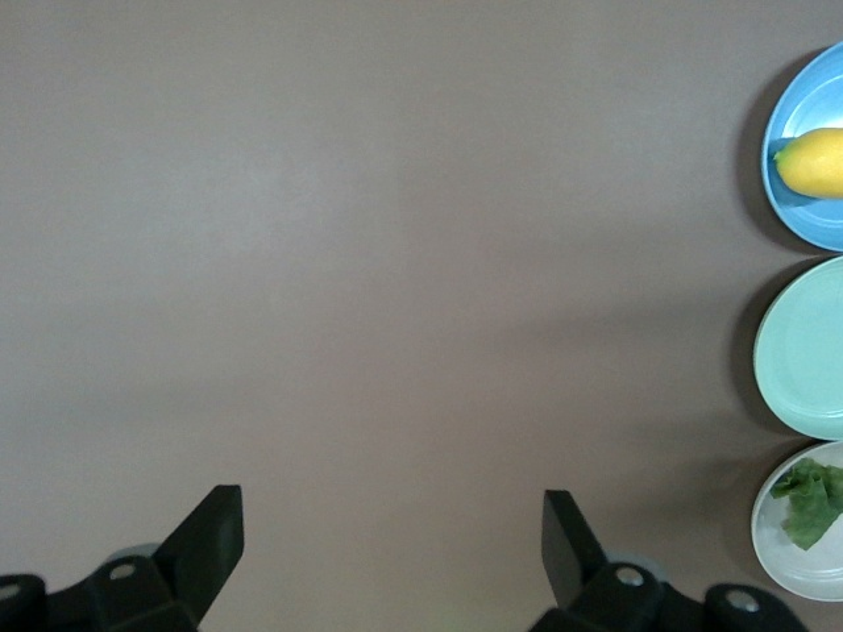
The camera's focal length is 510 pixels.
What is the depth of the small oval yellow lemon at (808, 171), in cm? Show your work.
Physical size ≈ 5.7 cm
Edge pixels: (808, 132), (808, 196)
Size in the image = 196 - 132 = 64 px
Distance = focal length × physical size / size in the image = 510 × 5.7 / 64 = 45.4 cm
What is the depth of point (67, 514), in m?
0.59
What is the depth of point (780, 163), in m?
0.47
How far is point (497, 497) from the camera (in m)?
0.58
